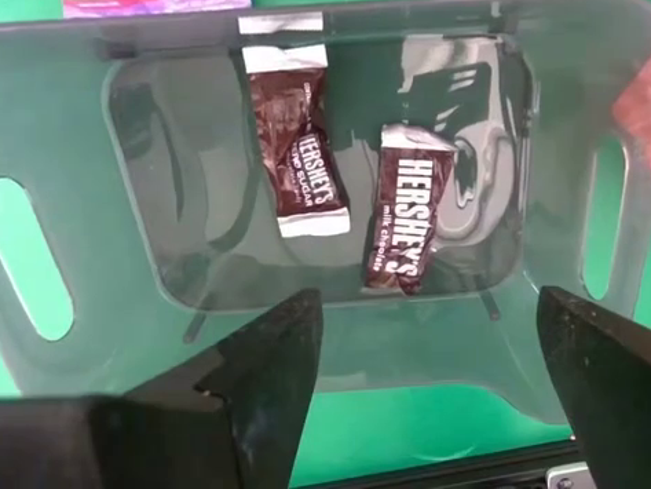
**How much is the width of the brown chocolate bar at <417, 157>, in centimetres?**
2.6 centimetres

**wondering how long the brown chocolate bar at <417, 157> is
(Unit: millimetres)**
70 millimetres

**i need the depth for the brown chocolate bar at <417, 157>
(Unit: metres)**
0.187 metres

